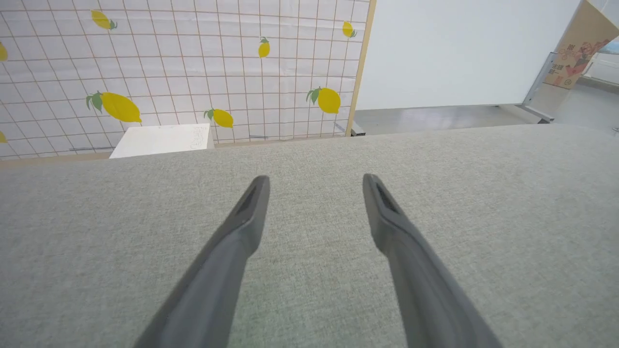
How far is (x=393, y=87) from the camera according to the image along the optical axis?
40.73 inches

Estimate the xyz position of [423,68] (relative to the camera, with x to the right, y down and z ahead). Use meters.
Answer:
(0.501, -0.421, 1.015)

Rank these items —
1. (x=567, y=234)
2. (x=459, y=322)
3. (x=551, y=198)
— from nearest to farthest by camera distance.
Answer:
1. (x=459, y=322)
2. (x=567, y=234)
3. (x=551, y=198)

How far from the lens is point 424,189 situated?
0.678ft

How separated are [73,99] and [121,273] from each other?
0.713m

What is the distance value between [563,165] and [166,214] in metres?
0.417

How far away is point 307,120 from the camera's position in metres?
0.799

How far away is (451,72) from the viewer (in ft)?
3.509

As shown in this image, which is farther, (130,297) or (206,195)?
(206,195)

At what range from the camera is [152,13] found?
0.521m

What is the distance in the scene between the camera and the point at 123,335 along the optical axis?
4.11 inches

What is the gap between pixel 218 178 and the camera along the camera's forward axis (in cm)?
20.5

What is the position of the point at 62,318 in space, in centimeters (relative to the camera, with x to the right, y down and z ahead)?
(-12.2, 7.6, 10.7)

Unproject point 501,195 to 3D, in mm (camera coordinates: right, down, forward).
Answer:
(174, 28, 207)

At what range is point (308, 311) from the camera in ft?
0.391

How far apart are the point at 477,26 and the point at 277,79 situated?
913 mm

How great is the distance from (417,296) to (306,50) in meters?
0.705

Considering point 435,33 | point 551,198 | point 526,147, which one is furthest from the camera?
point 435,33

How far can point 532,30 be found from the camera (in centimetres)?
104.8

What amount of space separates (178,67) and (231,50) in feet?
0.476

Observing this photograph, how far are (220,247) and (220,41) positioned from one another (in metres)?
0.655

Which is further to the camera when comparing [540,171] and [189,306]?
[540,171]

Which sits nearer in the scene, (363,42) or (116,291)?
(116,291)
